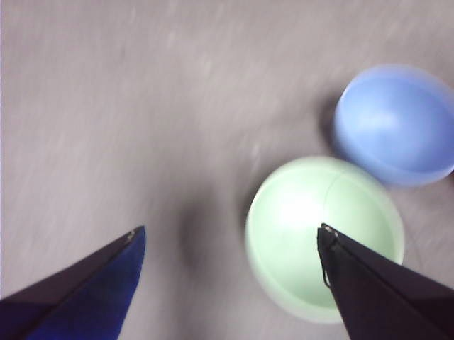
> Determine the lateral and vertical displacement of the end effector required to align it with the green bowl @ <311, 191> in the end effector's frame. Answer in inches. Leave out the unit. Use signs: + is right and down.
3.6, 3.3
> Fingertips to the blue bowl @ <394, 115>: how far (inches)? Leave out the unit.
15.7
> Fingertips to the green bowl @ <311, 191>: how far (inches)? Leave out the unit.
10.6
